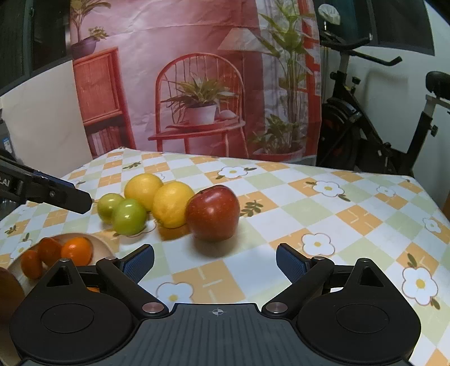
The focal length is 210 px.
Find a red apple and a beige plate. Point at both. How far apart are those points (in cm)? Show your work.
Red apple: pixel (213, 211), depth ~ 20.6 cm
Beige plate: pixel (99, 250), depth ~ 21.1 cm
Gap across the image ~ 14.1 cm
Depth gap = 21.1 - 20.6 = 0.5 cm
Total distance = sqrt(gap across the image**2 + depth gap**2) = sqrt(14.1**2 + 0.5**2) = 14.1 cm
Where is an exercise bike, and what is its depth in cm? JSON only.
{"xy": [350, 144], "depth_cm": 99.4}
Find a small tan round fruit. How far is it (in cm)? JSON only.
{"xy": [143, 187], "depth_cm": 27.8}
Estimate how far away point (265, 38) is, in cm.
78.0
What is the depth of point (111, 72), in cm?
66.8
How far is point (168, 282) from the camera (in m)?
0.19
